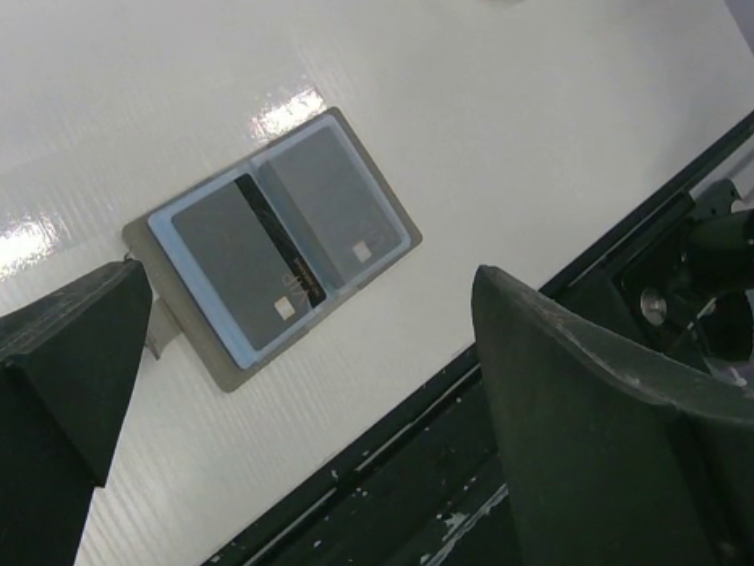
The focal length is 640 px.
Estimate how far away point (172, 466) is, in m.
0.312
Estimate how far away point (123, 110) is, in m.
0.342
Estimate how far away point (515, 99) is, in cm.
48.2
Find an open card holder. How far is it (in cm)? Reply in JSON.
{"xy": [185, 327], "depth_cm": 32.7}
